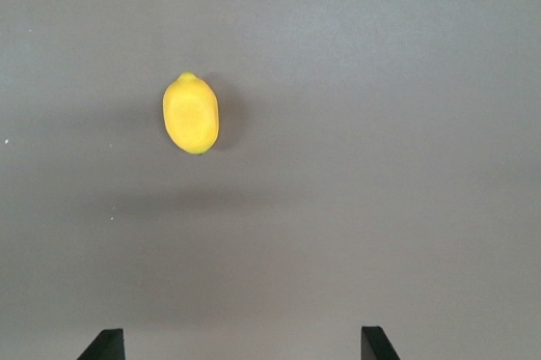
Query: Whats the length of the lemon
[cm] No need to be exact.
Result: 9 centimeters
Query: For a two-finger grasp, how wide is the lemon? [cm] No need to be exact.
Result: 6 centimeters
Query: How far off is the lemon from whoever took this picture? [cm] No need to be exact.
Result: 43 centimeters
